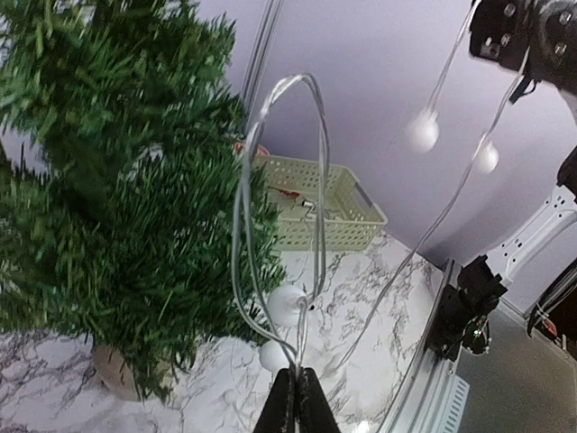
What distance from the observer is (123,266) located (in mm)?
167

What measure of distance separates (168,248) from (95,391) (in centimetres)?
24.7

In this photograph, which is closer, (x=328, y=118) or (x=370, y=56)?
(x=370, y=56)

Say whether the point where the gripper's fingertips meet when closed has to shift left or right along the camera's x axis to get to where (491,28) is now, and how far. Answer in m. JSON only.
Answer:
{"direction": "right", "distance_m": 0.142}

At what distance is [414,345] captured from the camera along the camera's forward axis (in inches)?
18.18

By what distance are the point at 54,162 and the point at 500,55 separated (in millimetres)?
271

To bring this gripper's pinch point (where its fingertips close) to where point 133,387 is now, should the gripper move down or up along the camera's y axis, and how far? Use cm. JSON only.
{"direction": "down", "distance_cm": 11.5}

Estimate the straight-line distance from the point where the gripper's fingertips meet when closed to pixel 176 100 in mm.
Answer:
118

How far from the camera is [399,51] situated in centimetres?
59.4

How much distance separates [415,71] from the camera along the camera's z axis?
1.950ft

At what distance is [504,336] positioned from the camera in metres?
0.539

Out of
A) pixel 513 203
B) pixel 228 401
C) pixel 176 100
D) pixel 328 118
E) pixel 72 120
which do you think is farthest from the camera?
pixel 328 118

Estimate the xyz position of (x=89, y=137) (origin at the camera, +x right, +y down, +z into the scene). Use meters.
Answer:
(-0.076, -0.032, 0.093)

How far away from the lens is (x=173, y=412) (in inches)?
11.15

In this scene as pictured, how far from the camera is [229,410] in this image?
307mm

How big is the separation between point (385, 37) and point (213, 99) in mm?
616

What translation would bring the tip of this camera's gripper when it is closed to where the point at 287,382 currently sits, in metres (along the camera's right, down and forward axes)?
(-0.003, -0.007, -0.012)

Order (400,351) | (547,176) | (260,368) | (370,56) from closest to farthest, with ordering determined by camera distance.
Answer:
(260,368) < (400,351) < (547,176) < (370,56)

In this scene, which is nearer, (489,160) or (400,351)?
(400,351)

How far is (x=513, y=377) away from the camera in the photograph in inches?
17.83

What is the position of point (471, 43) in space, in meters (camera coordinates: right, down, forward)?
(0.134, -0.135, 0.176)

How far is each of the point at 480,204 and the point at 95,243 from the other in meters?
0.729

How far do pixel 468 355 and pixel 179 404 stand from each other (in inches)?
19.57

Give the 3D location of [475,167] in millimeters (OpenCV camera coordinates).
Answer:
(411, -124, 599)

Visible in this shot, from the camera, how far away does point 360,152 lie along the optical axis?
75.3 cm

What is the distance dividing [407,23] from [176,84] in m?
0.668

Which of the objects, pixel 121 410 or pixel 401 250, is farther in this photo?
pixel 401 250
